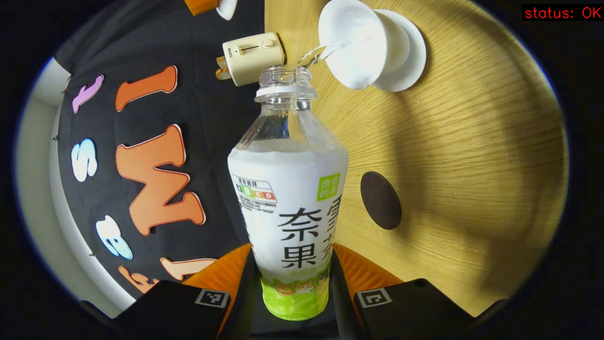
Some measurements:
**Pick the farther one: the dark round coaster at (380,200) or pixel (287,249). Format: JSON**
{"value": "dark round coaster at (380,200)"}

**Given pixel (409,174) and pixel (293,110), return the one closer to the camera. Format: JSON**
{"value": "pixel (293,110)"}

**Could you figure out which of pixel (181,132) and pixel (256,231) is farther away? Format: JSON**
{"value": "pixel (181,132)"}

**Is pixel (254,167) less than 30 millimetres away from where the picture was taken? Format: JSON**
{"value": false}

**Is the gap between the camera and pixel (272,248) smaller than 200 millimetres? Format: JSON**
{"value": true}

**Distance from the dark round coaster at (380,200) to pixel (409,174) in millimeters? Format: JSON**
{"value_mm": 87}

